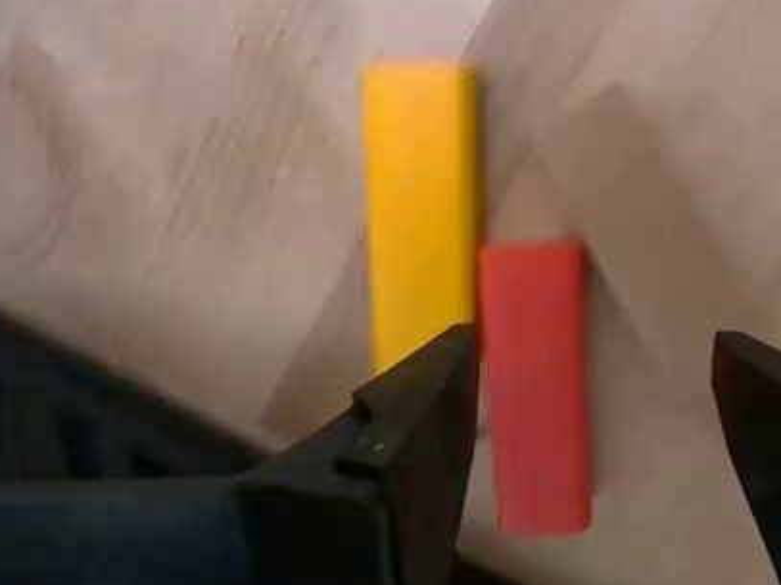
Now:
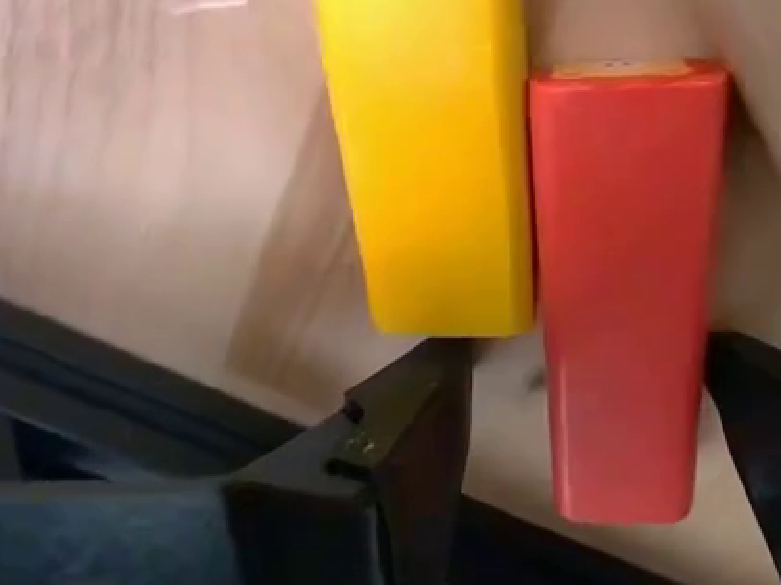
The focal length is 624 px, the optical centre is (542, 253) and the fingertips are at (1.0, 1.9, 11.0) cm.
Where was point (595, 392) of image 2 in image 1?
[521, 441]
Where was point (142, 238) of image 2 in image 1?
[222, 334]
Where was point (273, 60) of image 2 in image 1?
[329, 229]
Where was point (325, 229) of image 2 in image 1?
[342, 334]
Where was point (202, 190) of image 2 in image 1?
[268, 305]
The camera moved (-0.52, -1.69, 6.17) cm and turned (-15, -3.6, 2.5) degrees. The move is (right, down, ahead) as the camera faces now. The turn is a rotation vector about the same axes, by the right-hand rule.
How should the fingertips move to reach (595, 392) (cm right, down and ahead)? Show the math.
Match in image 1: (521, 441)
Lens distortion: small
Corrected for the turn = (521, 441) rotated by (15, 3.6, -2.5) degrees = (565, 272)
Disparity in y = 272 - 392 = -120 px
Pixels from centre = 272 - 253 = 19 px
Depth = (focal length * move down - pixels from centre * move ahead) / disparity = (624 * (-1.69) - 19 * 6.17) / (-120) = (-1054.56 - 117.23) / (-120) = -1171.79 / (-120) = 9.8 cm
Right of the camera = (x - centre x) * depth / focal length = (595 - 542) * 9.8 / 624 = 0.8 cm
Down from the camera = (y - centre y) * depth / focal length = (392 - 253) * 9.8 / 624 = 2.2 cm
Offset = (right, down, depth) - fingertips = (0.8, 2.2, 9.8) - (1.0, 1.9, 11.0) = (-0.2, 0.3, -1.2) cm
Between the fingers? yes
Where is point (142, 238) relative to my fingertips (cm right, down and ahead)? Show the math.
Match in image 1: (222, 334)
Lens distortion: small
Corrected for the turn = (222, 334) rotated by (15, 3.6, -2.5) degrees = (271, 182)
Disparity in x = 271 - 142 = 129 px
Pixels from centre = 271 - 542 = -271 px
Depth = (focal length * move right - pixels from centre * move ahead) / disparity = (624 * (-0.52) - (-271) * 6.17) / 129 = (-324.48 - (-1672.07)) / 129 = 1347.59 / 129 = 10.4 cm
Right of the camera = (x - centre x) * depth / focal length = (142 - 542) * 10.4 / 624 = -6.7 cm
Down from the camera = (y - centre y) * depth / focal length = (238 - 253) * 10.4 / 624 = -0.2 cm
Offset = (right, down, depth) - fingertips = (-6.7, -0.2, 10.4) - (1.0, 1.9, 11.0) = (-7.7, -2.1, -0.6) cm
Between the fingers? no
